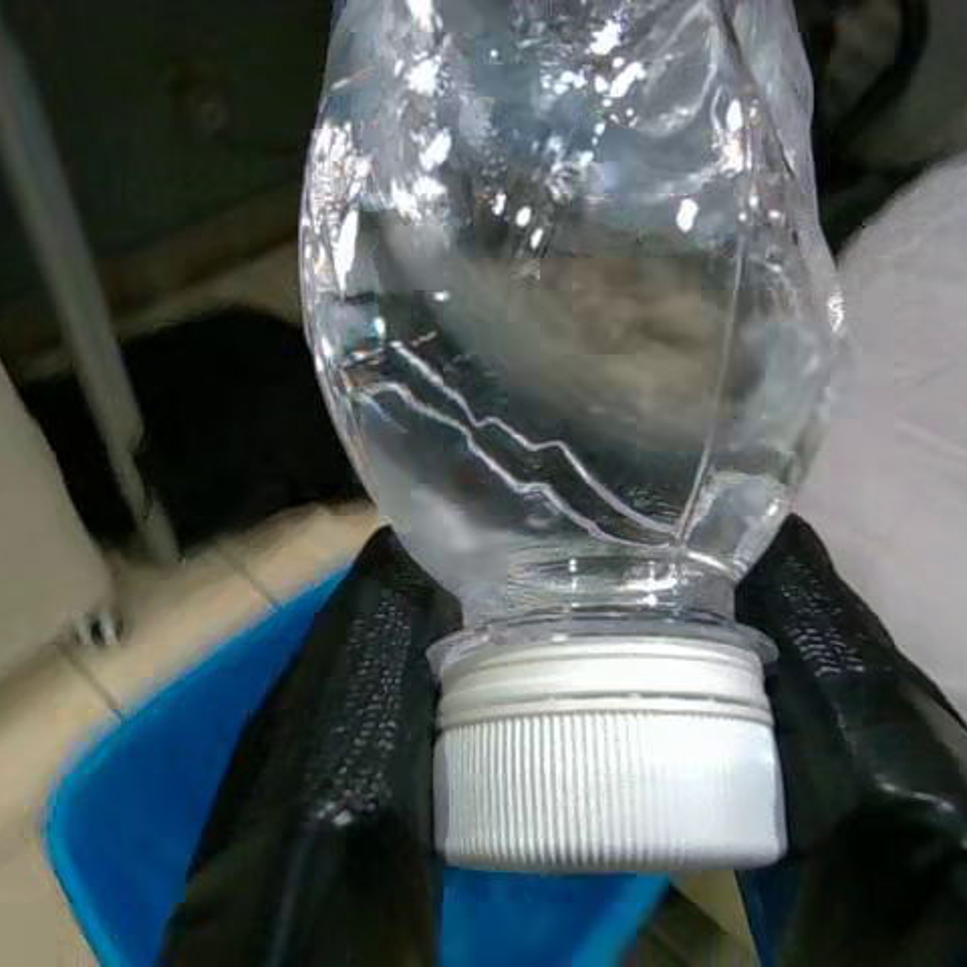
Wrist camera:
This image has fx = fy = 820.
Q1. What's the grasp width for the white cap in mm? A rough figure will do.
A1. 17 millimeters

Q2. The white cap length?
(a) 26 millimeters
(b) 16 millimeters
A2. a

